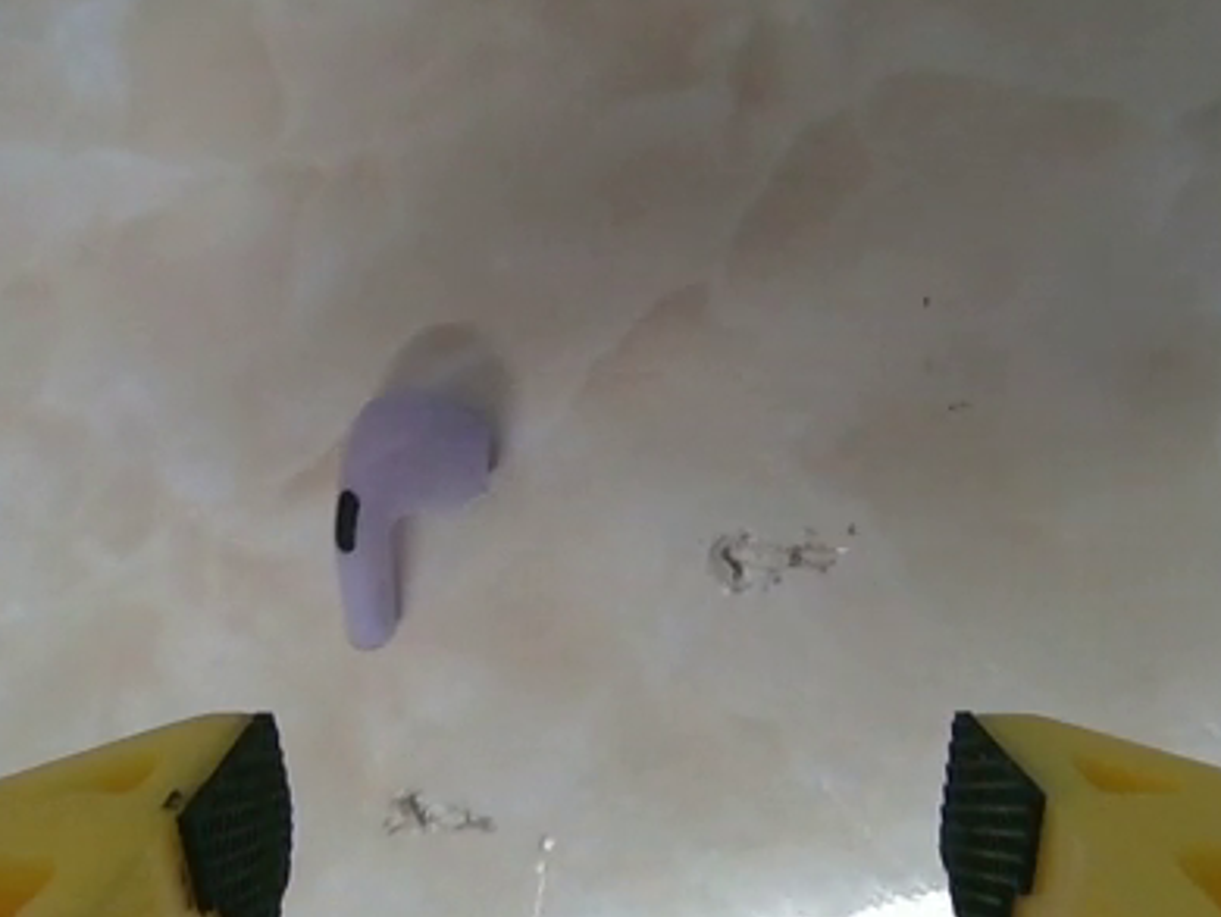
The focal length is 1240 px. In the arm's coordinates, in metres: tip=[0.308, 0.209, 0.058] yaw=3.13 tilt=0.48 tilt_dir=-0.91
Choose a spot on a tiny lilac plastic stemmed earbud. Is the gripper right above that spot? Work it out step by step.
Tiny lilac plastic stemmed earbud: pixel (417, 445)
Going straight down, the gripper lands at: (746, 594)
Offset right in the image ~ -0.035 m
Offset up in the image ~ 0.017 m
Image right, in the arm's axes = (cos(yaw), sin(yaw)) = (cos(3.13), sin(3.13)) = (-1.000, 0.012)
Image up, in the arm's axes = (-sin(yaw), cos(yaw)) = (-0.012, -1.000)
Move = offset right * image right + offset up * image up = -0.035 * (-1.000, 0.012) + 0.017 * (-0.012, -1.000) = (0.035, -0.017) m
Goal = tip + move = (0.308, 0.209) + (0.035, -0.017) = (0.343, 0.192) m
Length of the move = sqrt(0.035**2 + (-0.017)**2) = 0.039 m
Lined up (within 0.02 m)? 0.039 >= 0.02, so no
